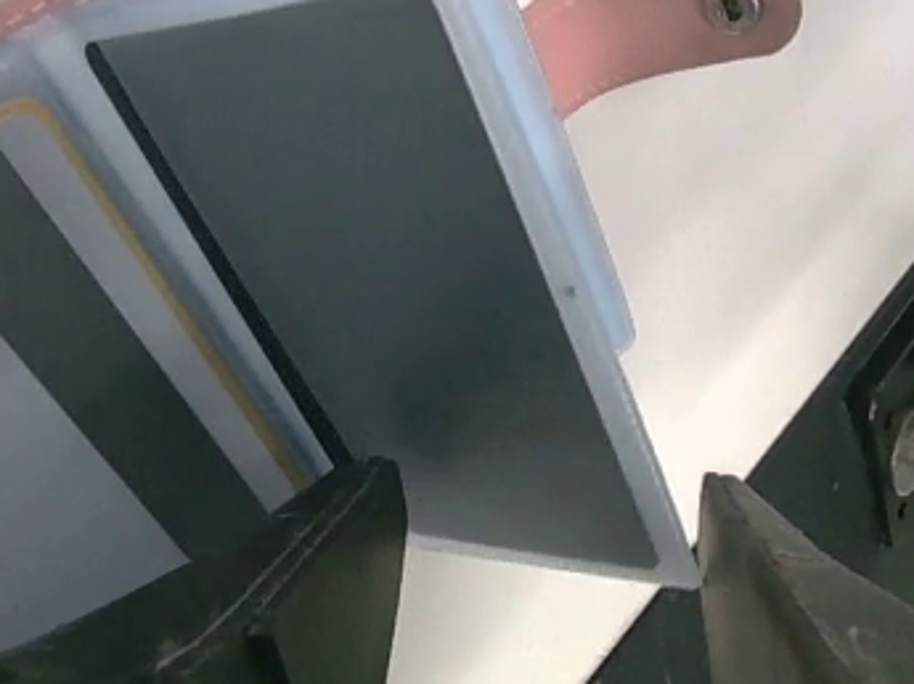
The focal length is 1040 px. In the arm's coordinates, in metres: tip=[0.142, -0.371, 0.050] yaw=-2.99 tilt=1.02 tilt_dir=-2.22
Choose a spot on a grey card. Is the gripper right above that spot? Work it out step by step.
Grey card: pixel (385, 255)
Going straight down, the gripper lands at: (549, 483)
Error right in the picture: about -0.026 m
Error up in the picture: about 0.035 m
Picture right, in the arm's axes = (cos(yaw), sin(yaw)) = (cos(-2.99), sin(-2.99)) = (-0.989, -0.151)
Picture up, in the arm's axes = (-sin(yaw), cos(yaw)) = (0.151, -0.989)
Move = error right * picture right + error up * picture up = -0.026 * (-0.989, -0.151) + 0.035 * (0.151, -0.989) = (0.031, -0.031) m
Target = tip + move = (0.142, -0.371) + (0.031, -0.031) = (0.173, -0.402) m
Distance to move = sqrt(0.031^2 + (-0.031)^2) = 0.044 m
Lined up (within 0.02 m)? 0.044 >= 0.02, so no
